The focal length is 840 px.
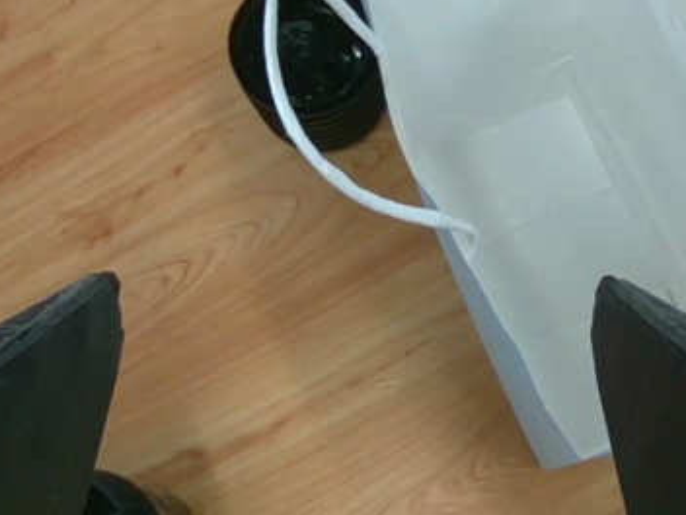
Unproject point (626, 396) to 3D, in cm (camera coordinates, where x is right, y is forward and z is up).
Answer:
(4.4, 13.1, -2.1)

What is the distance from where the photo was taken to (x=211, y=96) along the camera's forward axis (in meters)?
0.60

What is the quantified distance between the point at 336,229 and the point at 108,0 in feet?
0.86

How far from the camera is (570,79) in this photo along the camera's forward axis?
1.677 ft

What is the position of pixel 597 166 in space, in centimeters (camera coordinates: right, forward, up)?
(16.2, 52.7, 5.8)

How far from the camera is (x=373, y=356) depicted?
0.53 meters

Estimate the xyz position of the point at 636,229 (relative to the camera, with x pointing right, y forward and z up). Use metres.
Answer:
(0.178, 0.505, 0.018)

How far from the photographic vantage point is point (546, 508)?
49.2 centimetres

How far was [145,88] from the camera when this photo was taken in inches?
23.96

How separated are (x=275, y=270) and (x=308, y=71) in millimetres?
135

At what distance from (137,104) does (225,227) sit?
4.69 inches

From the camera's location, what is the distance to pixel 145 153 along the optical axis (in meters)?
0.60

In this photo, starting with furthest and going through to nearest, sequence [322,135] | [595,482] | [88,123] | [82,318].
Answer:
[88,123], [322,135], [595,482], [82,318]

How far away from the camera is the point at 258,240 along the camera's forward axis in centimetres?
56.5

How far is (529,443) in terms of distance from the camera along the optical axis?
50.1 centimetres

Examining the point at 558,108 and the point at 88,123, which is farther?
the point at 88,123

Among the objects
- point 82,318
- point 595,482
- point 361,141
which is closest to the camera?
point 82,318

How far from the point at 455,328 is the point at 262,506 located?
0.523 feet

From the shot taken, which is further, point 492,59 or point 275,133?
point 275,133

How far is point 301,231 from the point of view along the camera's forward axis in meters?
0.56

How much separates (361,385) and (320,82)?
187mm

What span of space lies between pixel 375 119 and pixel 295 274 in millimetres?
114

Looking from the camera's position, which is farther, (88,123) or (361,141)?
(88,123)
